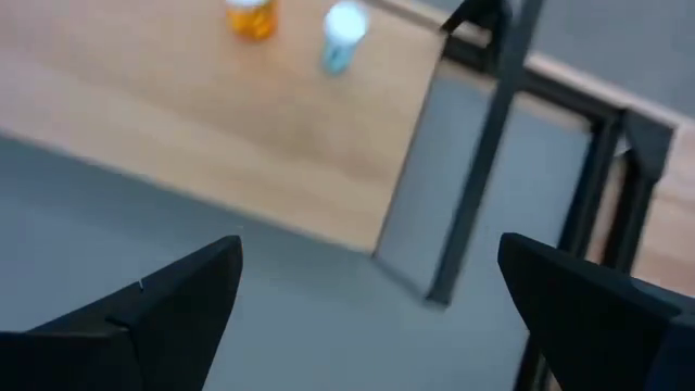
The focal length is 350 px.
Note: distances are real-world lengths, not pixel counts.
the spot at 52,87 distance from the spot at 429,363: 394 millimetres
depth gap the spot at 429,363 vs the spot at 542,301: 252 millimetres
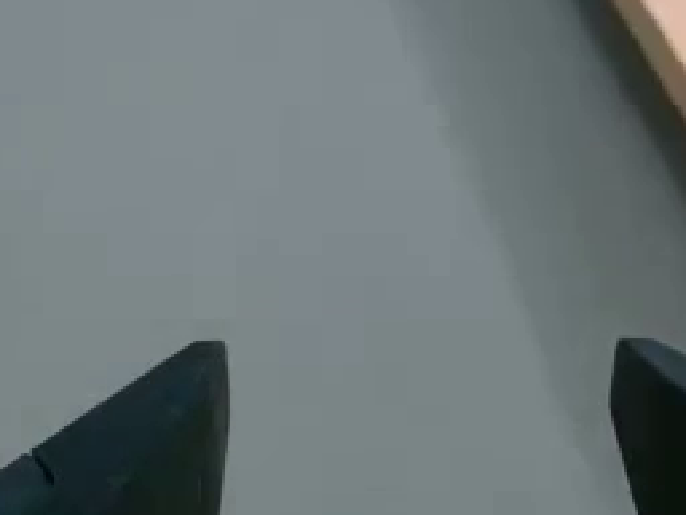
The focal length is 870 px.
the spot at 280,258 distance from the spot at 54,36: 122 millimetres
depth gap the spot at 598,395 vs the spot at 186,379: 150 millimetres
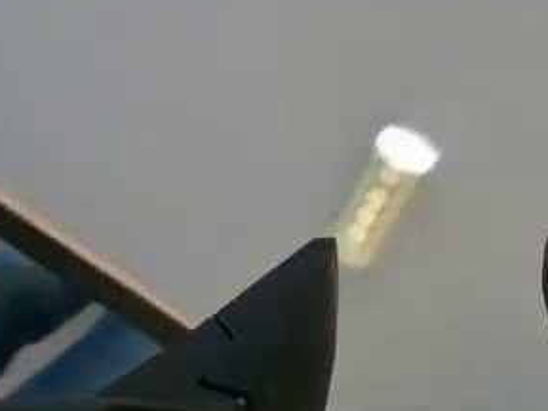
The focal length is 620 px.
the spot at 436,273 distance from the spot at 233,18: 150 millimetres
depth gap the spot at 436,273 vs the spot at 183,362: 222 millimetres
